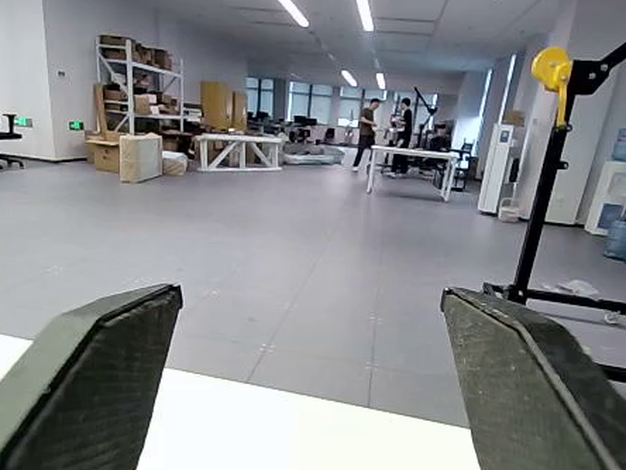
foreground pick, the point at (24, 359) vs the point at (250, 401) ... point at (24, 359)
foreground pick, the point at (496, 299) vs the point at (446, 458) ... point at (496, 299)
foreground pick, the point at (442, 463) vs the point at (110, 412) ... point at (110, 412)
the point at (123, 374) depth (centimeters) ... 7.2
